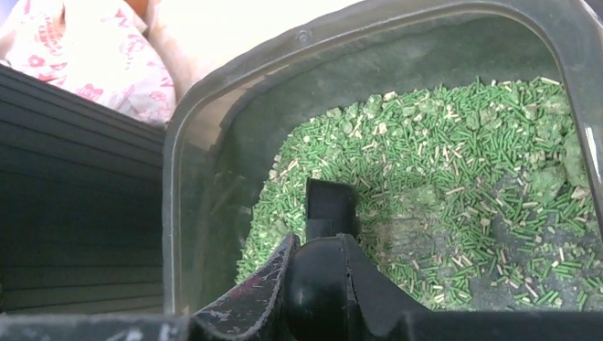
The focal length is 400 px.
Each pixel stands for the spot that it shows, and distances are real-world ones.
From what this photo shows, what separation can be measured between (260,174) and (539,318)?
0.273 m

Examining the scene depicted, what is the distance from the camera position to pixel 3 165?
0.229 m

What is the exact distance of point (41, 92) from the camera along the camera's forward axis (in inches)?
11.19

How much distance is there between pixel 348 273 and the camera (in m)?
0.102

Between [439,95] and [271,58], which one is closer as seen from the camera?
[271,58]

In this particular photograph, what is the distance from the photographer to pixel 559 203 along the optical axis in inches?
7.15

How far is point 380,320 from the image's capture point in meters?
0.070

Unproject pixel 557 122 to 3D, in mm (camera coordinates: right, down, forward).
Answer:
(133, -25, 194)

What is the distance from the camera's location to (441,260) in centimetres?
21.0

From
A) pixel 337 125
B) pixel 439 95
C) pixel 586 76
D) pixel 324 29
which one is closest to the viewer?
pixel 586 76

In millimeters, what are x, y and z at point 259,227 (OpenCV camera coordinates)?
(-30, 41, 290)

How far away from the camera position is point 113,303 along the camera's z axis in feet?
0.975

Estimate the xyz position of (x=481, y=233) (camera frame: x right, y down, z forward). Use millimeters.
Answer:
(95, 33, 201)

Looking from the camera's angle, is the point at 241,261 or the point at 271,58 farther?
the point at 241,261

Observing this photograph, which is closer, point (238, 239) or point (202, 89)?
point (202, 89)

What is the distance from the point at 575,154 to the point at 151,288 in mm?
306

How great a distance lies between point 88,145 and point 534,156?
0.929 feet

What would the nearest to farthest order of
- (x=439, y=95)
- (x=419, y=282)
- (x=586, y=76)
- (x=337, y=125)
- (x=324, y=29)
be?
1. (x=586, y=76)
2. (x=324, y=29)
3. (x=419, y=282)
4. (x=439, y=95)
5. (x=337, y=125)

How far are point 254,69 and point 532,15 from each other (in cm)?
12.3

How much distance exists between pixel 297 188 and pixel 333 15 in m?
0.139

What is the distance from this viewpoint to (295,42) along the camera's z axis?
0.182 meters

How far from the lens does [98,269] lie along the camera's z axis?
0.922ft

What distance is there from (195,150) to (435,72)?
0.151 metres
